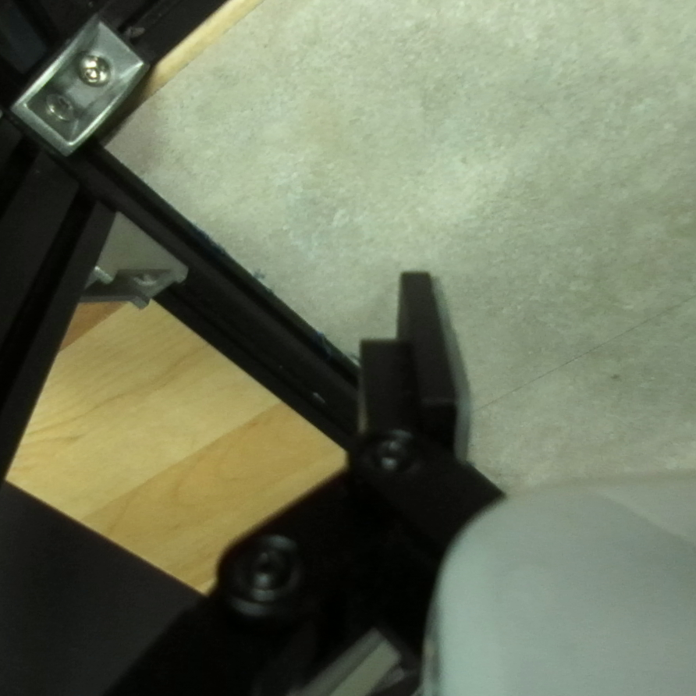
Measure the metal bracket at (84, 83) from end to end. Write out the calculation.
True size ≈ 3.4 cm
Edges: (39, 132), (124, 41)
Apparent size = sqrt((124 - 39)^2 + (132 - 41)^2) = 125 px
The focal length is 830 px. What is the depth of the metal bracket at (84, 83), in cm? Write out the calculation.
Depth = focal length * true size / apparent size = 830 * 3.4 / 125 = 22.6 cm
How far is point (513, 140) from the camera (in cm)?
24.7
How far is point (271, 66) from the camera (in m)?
0.233
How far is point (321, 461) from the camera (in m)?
0.343
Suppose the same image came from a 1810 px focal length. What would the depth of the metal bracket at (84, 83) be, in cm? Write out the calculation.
Depth = focal length * true size / apparent size = 1810 * 3.4 / 125 = 49.2 cm
